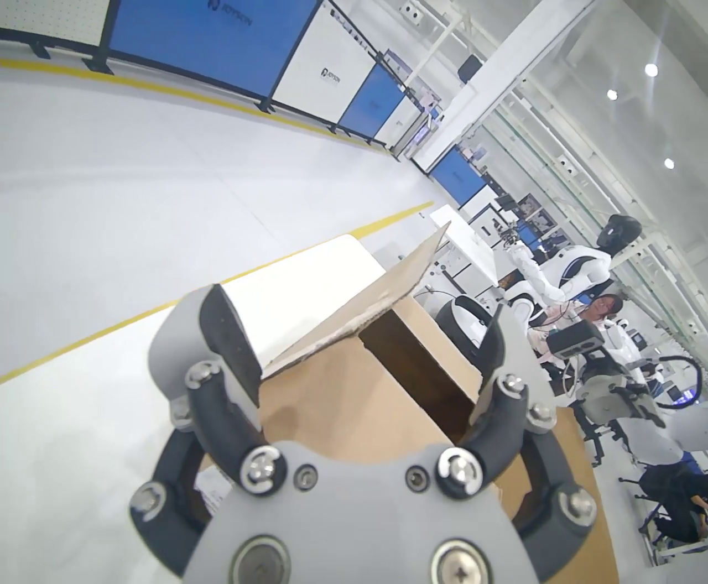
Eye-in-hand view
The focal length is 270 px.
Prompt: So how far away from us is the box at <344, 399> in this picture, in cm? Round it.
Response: approximately 21 cm

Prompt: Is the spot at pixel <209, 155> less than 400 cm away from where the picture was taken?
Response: yes

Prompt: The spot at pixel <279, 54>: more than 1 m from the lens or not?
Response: yes

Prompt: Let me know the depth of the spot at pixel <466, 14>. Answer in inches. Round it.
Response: approximately 160 in

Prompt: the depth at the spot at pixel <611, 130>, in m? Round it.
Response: approximately 4.37 m

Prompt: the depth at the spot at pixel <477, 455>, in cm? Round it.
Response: approximately 6 cm

